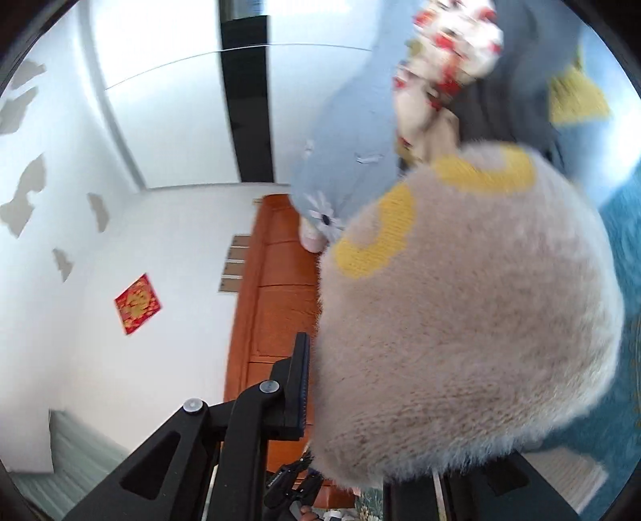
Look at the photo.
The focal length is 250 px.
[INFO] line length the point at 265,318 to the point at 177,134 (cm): 144
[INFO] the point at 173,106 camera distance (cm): 111
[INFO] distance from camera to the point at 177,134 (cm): 132
